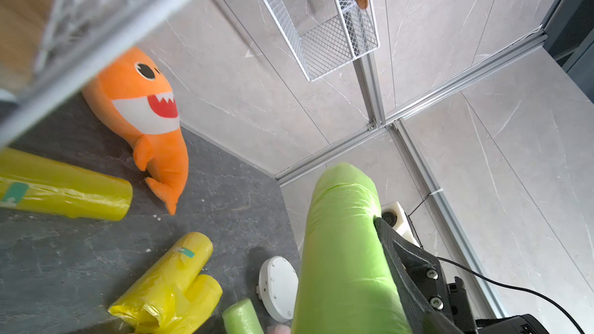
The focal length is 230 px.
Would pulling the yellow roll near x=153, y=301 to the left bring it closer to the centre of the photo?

no

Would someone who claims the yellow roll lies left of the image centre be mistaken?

no

